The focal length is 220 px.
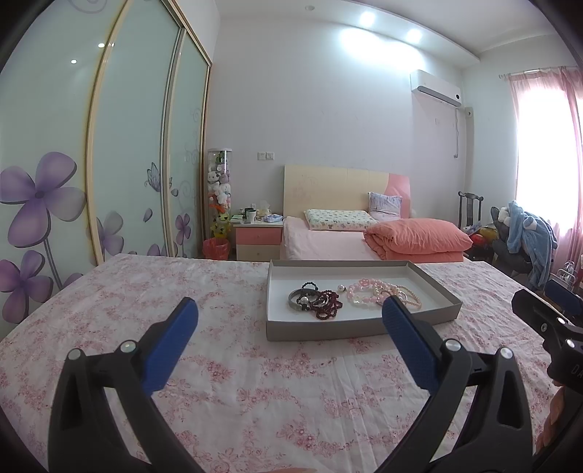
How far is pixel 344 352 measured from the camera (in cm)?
25.5

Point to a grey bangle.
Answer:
(297,300)

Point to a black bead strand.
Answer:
(309, 286)

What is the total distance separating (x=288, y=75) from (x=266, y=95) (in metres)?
0.35

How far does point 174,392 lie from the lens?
0.17 meters

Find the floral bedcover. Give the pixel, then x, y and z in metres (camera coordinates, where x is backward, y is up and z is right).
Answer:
(226, 367), at (-0.219, -0.150, -0.074)

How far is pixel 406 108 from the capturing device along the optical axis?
2.15 meters

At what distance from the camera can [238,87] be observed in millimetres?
1984

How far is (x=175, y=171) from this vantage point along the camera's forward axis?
61.27 inches

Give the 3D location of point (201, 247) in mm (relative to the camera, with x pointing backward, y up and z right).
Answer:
(-2279, -109, -960)

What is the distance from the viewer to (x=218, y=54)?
182.2cm

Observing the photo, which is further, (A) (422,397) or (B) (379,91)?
(B) (379,91)

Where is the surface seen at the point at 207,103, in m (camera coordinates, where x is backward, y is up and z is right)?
(-2.002, 1.464, -0.901)

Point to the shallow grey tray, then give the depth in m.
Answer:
(359,322), 0.268 m

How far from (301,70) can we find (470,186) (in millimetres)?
2698

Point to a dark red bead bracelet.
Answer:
[327,303]

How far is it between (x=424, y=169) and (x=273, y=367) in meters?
2.92

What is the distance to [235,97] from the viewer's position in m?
2.02

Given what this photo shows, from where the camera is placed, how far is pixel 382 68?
1.99 m

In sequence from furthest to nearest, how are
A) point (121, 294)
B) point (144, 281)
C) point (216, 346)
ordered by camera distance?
point (144, 281)
point (121, 294)
point (216, 346)

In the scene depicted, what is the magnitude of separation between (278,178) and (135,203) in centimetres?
151.8

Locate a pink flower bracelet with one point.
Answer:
[362, 293]

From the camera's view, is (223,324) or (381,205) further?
(381,205)
